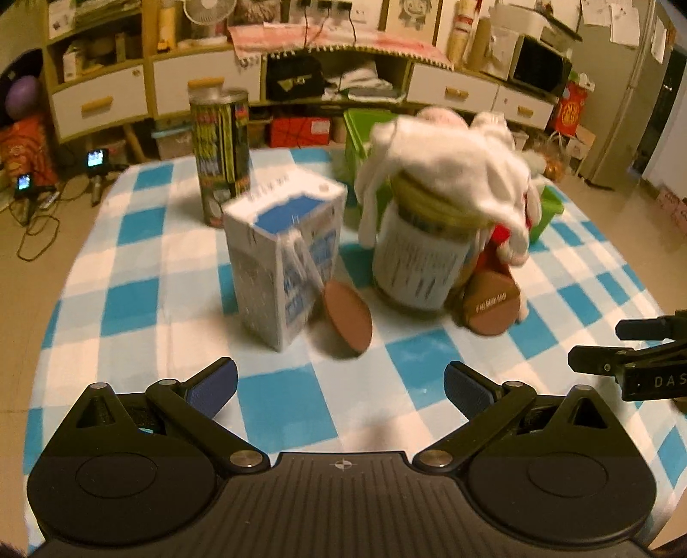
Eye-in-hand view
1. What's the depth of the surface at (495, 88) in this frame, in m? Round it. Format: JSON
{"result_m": 1.11}
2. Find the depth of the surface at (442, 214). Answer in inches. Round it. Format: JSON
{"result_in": 7}
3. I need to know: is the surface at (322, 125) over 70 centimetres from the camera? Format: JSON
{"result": true}
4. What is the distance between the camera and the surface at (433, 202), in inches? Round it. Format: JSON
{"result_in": 7}
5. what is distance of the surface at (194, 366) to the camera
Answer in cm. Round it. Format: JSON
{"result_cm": 20}
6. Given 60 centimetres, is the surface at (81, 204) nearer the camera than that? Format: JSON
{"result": false}
